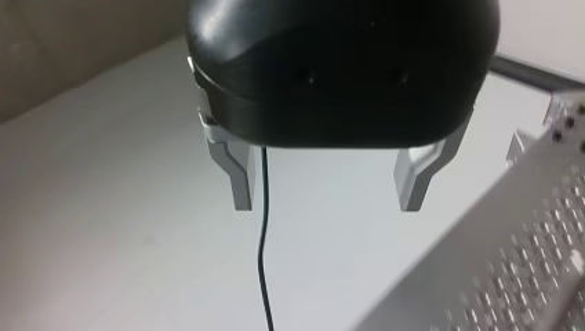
Q1. what is distance of point (566, 271) to the camera
Give it in mm. Tell me briefly.
A1. I'd say 357mm.

Q2. Say which is more distant from the camera: point (518, 316) or point (560, 72). Tell me briefly.
A2. Point (560, 72) is further.

Q3. distance camera point (558, 101)
Give it in mm. Tell me briefly.
A3. Point (558, 101) sits about 546mm away.

